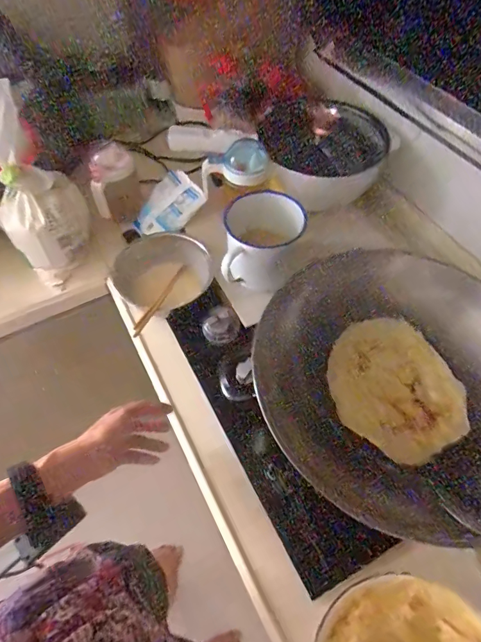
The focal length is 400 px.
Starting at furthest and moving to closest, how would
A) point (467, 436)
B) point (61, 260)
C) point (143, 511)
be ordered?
1. point (143, 511)
2. point (61, 260)
3. point (467, 436)

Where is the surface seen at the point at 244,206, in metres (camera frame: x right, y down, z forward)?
(0.006, -0.184, 0.643)

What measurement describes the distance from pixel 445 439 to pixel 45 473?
0.483 m

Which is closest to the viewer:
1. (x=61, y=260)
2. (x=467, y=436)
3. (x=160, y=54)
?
(x=467, y=436)

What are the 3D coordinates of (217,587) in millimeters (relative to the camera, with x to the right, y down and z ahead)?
(-70, 794, 1197)

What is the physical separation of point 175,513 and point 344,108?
120.7 cm

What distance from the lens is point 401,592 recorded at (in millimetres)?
429

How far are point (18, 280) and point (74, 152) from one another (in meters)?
0.262

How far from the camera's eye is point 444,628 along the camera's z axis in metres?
0.415

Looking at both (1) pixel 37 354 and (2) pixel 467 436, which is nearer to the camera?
(2) pixel 467 436

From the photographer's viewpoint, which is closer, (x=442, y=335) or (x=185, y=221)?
(x=442, y=335)

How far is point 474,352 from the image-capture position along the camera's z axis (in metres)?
0.541

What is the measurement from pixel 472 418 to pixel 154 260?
566 mm

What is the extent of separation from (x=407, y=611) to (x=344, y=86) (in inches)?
28.63

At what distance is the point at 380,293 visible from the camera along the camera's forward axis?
56.9 centimetres

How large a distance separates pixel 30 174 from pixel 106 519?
3.443 ft

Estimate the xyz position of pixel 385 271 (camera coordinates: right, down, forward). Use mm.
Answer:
(203, -70, 563)

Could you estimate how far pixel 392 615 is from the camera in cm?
42.5

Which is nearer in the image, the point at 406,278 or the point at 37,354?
the point at 406,278

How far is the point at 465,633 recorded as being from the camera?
41.0 centimetres

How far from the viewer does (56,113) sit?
66.8 centimetres

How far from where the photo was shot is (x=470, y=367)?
54.1 centimetres

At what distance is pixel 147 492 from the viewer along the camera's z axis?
1.283m
